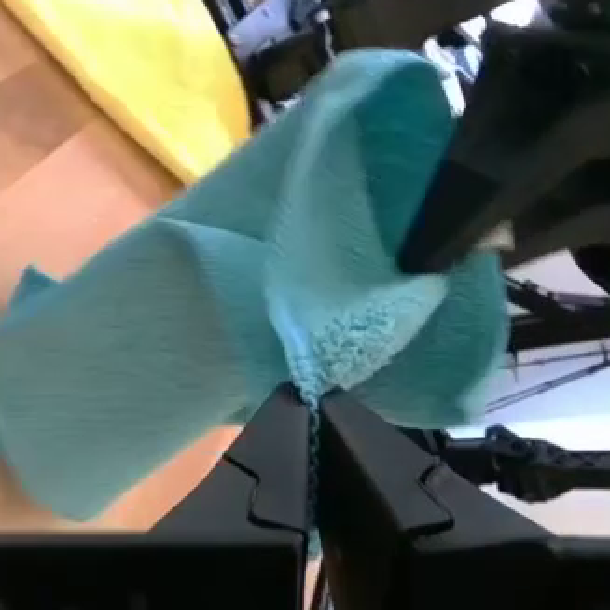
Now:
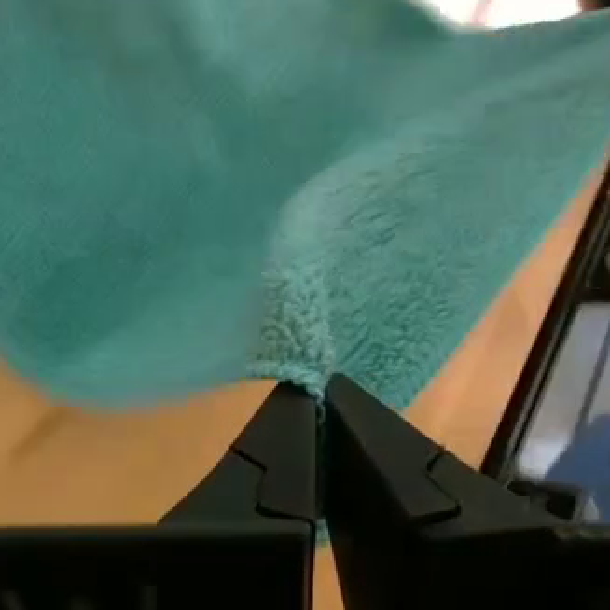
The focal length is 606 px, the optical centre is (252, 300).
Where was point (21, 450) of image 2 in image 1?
out of view
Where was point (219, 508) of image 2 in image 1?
on the gripper
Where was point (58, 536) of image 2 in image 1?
on the gripper
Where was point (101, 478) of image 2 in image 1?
out of view
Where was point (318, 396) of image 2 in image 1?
on the gripper
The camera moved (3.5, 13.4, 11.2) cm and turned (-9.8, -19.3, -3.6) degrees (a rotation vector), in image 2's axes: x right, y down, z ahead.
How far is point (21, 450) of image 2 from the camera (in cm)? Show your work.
Same point in image 1: out of view, so can't triangulate
Depth by eye ≈ 19.8 cm
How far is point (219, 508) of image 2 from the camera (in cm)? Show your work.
Same point in image 1: it moves with the camera, so can't triangulate
Depth by eye ≈ 6.1 cm
